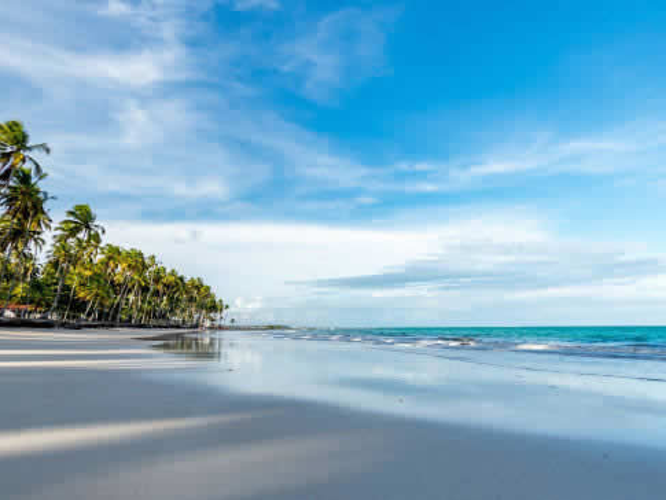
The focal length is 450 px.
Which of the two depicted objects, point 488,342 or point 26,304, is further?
point 26,304

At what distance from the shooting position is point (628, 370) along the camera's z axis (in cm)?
1257

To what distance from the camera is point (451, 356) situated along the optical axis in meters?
16.2

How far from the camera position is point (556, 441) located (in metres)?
4.03

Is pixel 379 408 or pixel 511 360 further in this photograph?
pixel 511 360

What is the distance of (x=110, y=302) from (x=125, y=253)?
1015 cm

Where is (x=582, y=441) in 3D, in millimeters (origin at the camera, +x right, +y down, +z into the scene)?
(2155, 1667, 4076)

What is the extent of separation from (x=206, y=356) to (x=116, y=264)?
188ft

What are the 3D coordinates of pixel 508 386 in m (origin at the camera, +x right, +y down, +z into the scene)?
(2.90, 2.28, 7.75)

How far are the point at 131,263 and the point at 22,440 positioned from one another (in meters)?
64.4

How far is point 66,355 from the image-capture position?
1137 centimetres

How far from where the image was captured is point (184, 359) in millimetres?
11157

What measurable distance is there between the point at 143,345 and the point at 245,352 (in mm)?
5529

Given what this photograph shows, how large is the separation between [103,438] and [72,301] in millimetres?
77596

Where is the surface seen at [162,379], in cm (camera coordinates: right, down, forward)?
(-264, 199, 683)

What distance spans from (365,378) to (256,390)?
2786 millimetres

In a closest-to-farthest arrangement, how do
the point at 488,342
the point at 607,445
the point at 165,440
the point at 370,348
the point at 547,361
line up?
the point at 165,440 < the point at 607,445 < the point at 547,361 < the point at 370,348 < the point at 488,342

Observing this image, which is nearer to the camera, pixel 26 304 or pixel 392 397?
pixel 392 397

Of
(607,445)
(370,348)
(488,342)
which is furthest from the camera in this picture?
(488,342)

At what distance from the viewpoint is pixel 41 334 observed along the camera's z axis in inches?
982

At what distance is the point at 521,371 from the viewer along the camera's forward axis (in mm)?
10845

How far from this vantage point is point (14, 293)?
5611 centimetres

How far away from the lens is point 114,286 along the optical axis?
72226mm
